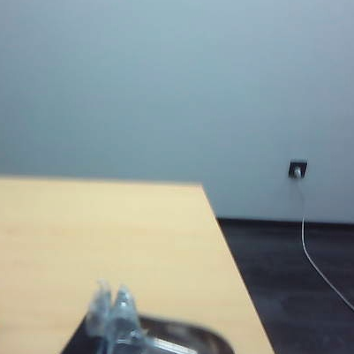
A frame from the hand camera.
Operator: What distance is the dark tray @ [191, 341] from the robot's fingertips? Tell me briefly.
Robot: The Euclidean distance from the gripper fingertips to the dark tray @ [191, 341] is 35.0 cm.
